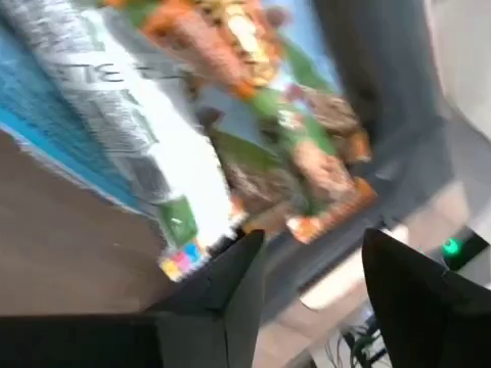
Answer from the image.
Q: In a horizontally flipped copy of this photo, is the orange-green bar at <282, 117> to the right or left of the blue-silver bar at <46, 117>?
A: Left
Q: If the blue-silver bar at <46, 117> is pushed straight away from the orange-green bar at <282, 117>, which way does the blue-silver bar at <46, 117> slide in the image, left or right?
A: Left
